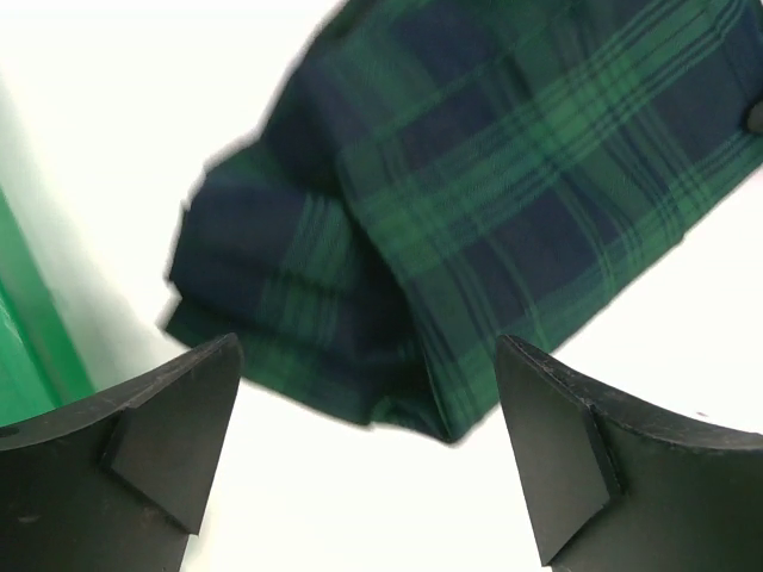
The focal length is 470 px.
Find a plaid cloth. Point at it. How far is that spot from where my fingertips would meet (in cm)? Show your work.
Where the fingertips would meet: at (366, 343), depth ≈ 14.9 cm
Plaid cloth: at (467, 169), depth ≈ 21.2 cm
Forward = object depth − fingertip depth = 21.2 − 14.9 = 6.3 cm
Right of the fingertips ≈ 4.4 cm
Down from the fingertips ≈ -7.2 cm
Straight-line distance = √(forward² + right² + down²) = √(6.3² + 4.4² + (-7.2)²) = 10.5 cm
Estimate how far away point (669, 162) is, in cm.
23.6
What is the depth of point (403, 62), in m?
0.207
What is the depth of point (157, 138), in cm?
23.0
